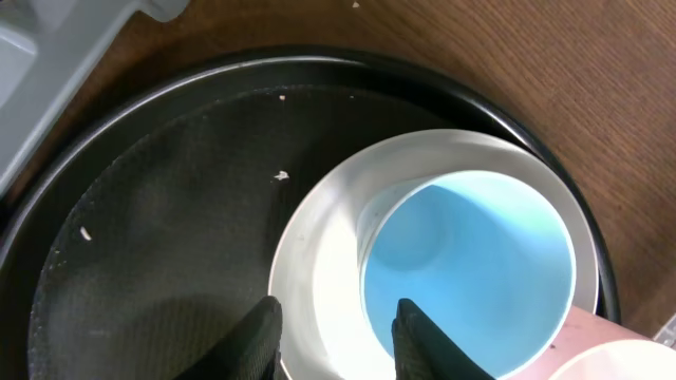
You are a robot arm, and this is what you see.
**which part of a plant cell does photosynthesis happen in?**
the chloroplasts

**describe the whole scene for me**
a light blue cup sits tilted on a pale round plate or bowl, which rests in a big round black tray on a brown wood-look surface. a pink cup is partly visible at the bottom right, and part of a grey object pokes in at the top left. two dark gripper fingers reach in from the bottom edge, and a few small white flecks are scattered around.

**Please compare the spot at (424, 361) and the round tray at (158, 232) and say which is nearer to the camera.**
spot at (424, 361)

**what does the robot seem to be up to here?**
it looks like it's moving in to pick up or place a cup on the dishes.

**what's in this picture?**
a gripper's dark fingertips next to a light blue cup on a pale dish, with a round black tray underneath and a pink cup nearby.

